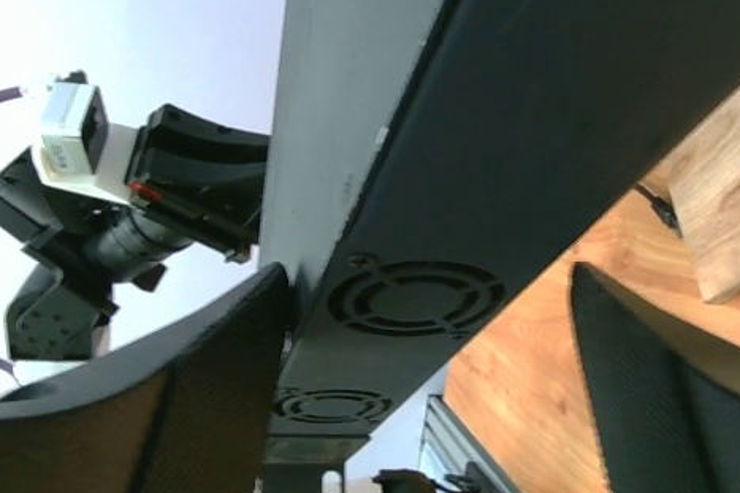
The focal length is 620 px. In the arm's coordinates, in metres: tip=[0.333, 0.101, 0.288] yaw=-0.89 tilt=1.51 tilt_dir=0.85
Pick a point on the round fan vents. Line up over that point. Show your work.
Round fan vents: pixel (412, 294)
Spot straight below the gripper: (432, 279)
Offset right in the image ≈ 0.017 m (measured parallel to the ground, though from here the point appears left of the landing spot)
Offset up in the image ≈ -0.011 m
Image right, in the arm's axes = (cos(yaw), sin(yaw)) = (cos(-0.89), sin(-0.89)) = (0.629, -0.777)
Image up, in the arm's axes = (-sin(yaw), cos(yaw)) = (0.777, 0.629)
Move = offset right · image right + offset up · image up = 0.017 · (0.629, -0.777) + (-0.011) · (0.777, 0.629) = (0.002, -0.020) m
Goal = tip + move = (0.333, 0.101) + (0.002, -0.020) = (0.335, 0.081) m
Length of the move = √(0.002² + (-0.020)²) = 0.02010 m
Already lined up (within 0.02 m)? 0.02010 ≥ 0.02, so no
